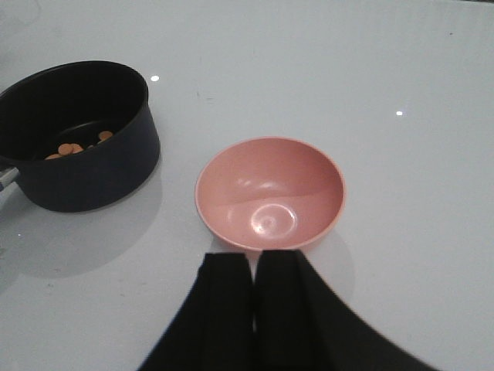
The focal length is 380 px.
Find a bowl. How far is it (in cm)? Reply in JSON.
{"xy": [270, 192], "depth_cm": 40.5}
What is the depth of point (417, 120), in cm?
48.5
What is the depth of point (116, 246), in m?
0.39
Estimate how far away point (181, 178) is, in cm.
44.6
